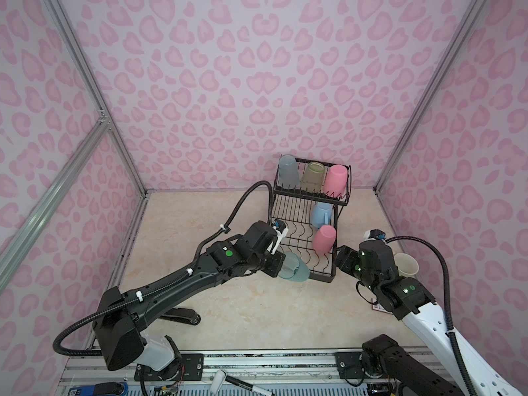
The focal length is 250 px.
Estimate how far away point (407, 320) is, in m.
0.503
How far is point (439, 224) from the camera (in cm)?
89.2
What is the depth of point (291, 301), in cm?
87.9
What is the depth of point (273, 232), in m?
0.584
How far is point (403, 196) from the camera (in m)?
1.087
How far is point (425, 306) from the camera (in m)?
0.492
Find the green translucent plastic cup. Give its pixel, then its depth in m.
(311, 183), 0.938 m
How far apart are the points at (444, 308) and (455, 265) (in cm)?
45.8
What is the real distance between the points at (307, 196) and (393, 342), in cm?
48.8
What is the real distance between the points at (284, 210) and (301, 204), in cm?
8.8
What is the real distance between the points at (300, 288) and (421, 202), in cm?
59.3
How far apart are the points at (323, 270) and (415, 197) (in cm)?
49.9
